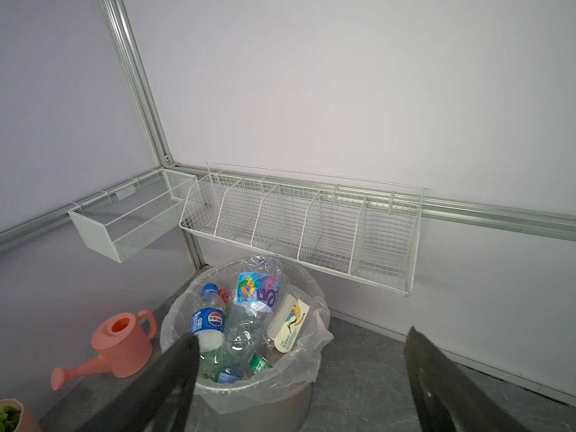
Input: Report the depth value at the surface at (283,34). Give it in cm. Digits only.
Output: 46.0
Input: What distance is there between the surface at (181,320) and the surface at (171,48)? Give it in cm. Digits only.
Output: 58.7
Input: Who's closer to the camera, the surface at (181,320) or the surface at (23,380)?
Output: surface at (181,320)
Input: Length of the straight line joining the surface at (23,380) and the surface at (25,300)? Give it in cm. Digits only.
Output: 17.5
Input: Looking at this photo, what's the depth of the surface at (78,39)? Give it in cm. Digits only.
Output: 56.5
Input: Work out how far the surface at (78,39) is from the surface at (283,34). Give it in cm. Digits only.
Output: 48.1
